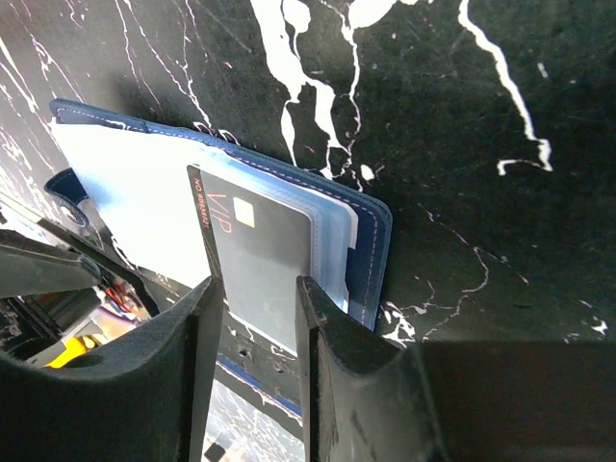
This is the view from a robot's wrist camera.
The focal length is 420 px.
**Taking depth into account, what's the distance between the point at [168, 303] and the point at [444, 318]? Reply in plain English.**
Roughly 26.4 cm in a straight line.

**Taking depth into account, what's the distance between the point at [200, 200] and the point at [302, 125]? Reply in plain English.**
Roughly 5.9 cm in a straight line.

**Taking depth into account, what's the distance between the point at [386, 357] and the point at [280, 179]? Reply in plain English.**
Roughly 6.9 cm in a straight line.

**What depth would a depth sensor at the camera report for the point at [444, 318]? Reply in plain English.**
Depth: 13.4 cm.

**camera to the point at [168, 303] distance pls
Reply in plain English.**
The point at [168, 303] sits about 34.2 cm away.

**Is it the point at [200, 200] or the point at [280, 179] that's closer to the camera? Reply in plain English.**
The closer one is the point at [280, 179].

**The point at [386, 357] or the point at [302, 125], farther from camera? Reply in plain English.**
Looks like the point at [302, 125].

